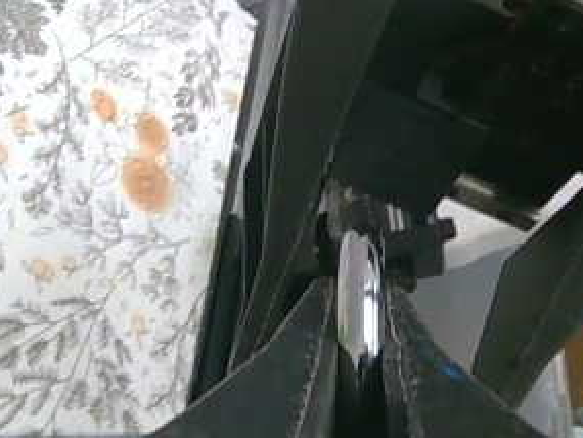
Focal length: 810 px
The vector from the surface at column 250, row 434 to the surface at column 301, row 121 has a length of 119mm.
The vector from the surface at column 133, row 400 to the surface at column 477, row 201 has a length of 279mm.
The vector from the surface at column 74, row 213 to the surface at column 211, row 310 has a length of 113mm.
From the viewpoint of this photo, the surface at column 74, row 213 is 475mm away.
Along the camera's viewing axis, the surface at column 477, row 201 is 247mm out.
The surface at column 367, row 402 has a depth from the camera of 106mm.
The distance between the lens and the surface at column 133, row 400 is 460mm.
